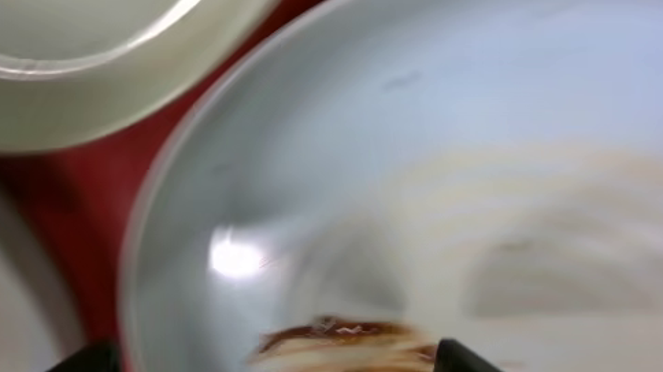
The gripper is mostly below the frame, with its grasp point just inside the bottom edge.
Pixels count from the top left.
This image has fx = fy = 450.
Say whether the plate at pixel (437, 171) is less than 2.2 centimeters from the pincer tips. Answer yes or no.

No.

